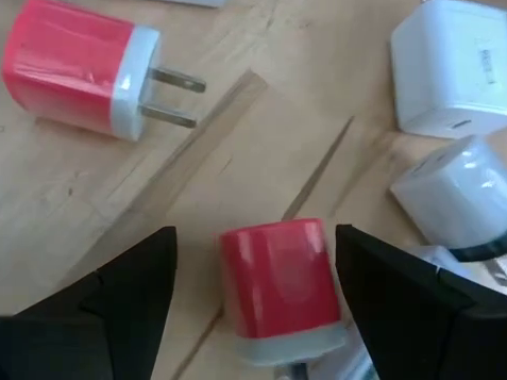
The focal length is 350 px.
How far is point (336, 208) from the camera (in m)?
0.128
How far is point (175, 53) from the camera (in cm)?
12.7
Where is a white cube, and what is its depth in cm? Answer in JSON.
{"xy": [459, 66], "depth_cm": 12.0}
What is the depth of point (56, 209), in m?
0.107
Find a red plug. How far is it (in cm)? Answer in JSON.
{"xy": [281, 286], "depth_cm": 8.6}
